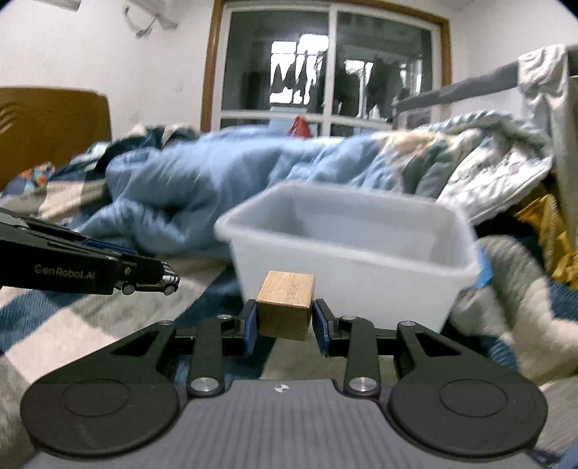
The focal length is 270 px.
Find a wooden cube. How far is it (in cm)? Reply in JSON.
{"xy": [285, 305], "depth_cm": 12.4}
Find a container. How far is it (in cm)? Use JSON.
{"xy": [346, 281], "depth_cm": 24.0}
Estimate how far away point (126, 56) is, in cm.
158.2
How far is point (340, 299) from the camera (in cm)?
25.6
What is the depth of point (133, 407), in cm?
4.3
